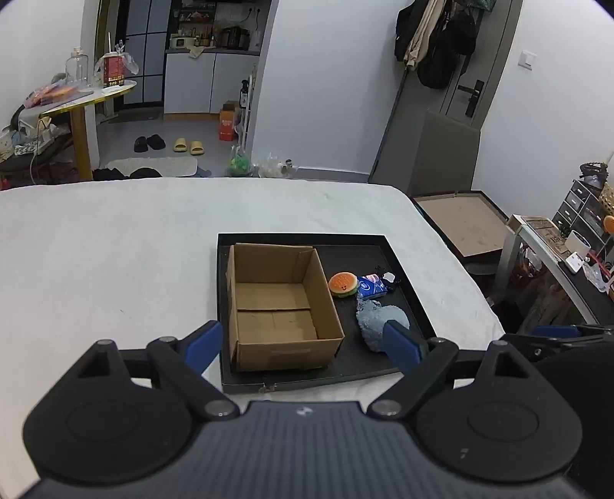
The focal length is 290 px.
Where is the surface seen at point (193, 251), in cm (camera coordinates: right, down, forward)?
(-23.9, -1.1, 58.8)

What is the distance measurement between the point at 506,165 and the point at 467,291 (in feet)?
2.393

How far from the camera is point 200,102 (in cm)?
234.7

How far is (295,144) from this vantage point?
174.7cm

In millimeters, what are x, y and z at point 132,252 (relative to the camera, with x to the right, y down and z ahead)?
(-375, -10, 545)

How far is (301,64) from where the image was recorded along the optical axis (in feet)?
4.505

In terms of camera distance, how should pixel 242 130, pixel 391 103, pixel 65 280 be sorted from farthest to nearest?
pixel 242 130 → pixel 391 103 → pixel 65 280

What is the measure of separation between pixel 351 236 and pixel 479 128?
0.990 m

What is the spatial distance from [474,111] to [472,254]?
0.802 metres

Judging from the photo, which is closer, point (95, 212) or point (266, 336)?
point (266, 336)

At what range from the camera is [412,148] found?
5.136 feet

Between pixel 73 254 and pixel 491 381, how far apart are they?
72.0cm

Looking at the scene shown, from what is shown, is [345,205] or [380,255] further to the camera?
[345,205]

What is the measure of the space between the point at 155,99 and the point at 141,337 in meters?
3.162

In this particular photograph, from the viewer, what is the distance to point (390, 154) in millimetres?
1789

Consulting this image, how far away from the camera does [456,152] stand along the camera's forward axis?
1.040m

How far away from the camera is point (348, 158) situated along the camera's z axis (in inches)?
75.43

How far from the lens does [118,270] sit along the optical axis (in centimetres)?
50.0

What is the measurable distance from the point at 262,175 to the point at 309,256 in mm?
1315

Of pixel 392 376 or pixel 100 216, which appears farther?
pixel 100 216

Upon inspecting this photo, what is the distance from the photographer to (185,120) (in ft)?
7.847

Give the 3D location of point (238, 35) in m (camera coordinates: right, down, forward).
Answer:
(-0.647, -2.185, 2.139)

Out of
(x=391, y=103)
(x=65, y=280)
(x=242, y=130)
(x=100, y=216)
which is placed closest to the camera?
(x=65, y=280)
